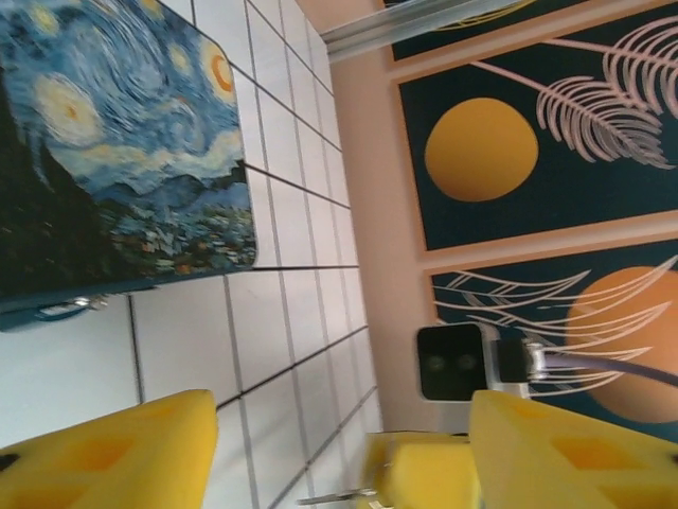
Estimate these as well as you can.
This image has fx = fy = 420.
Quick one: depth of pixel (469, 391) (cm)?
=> I'd estimate 22.1 cm.
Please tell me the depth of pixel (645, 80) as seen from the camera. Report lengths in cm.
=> Approximately 63.2 cm.
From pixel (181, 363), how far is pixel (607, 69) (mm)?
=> That's roughly 739 mm.
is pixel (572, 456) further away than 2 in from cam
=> Yep
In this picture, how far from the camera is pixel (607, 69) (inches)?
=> That's 25.5 in.
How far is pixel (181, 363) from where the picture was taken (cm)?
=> That's 27.5 cm.
